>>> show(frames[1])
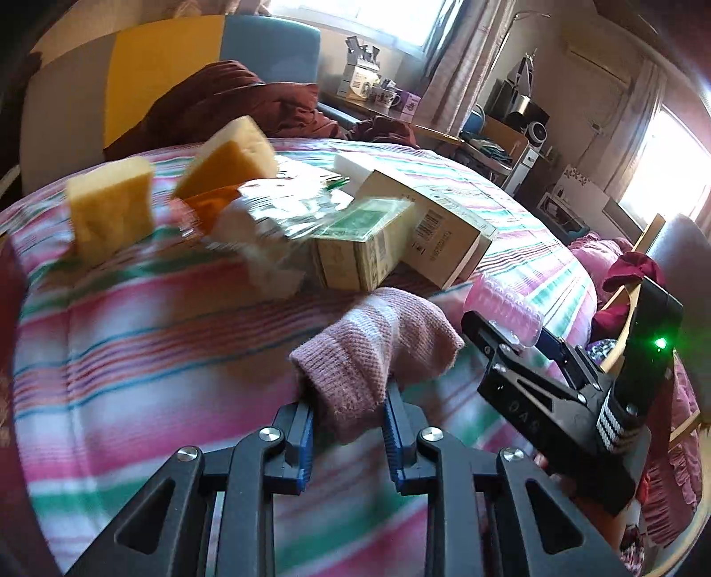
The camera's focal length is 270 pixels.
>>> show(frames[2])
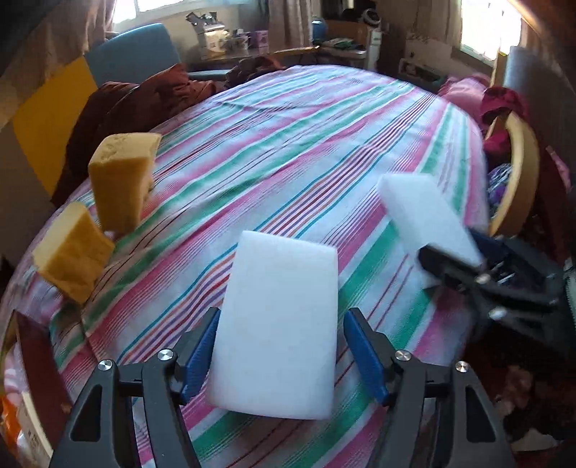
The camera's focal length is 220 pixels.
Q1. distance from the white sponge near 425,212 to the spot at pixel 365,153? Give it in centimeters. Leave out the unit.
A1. 11.9

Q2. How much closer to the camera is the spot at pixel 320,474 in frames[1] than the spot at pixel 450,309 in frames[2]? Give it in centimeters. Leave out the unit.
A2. 2.6

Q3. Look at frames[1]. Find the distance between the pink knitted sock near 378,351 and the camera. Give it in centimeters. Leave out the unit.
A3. 10.1

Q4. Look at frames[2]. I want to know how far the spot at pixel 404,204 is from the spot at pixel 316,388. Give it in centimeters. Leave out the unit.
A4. 14.4

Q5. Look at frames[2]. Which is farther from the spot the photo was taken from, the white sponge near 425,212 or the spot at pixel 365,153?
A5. spot at pixel 365,153

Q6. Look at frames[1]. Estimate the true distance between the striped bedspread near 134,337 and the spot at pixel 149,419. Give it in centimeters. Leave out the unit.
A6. 4.8

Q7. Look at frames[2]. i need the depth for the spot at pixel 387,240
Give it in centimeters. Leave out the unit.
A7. 16.0

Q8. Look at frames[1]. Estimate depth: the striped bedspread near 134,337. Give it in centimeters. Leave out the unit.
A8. 11.2

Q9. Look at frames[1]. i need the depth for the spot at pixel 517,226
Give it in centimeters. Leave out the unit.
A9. 43.4

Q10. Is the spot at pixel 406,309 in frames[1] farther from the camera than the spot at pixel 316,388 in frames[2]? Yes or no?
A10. Yes

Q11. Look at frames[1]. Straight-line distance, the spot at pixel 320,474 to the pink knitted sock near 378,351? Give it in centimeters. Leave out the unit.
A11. 5.9

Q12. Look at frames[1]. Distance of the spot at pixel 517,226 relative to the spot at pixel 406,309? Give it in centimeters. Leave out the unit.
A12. 46.4

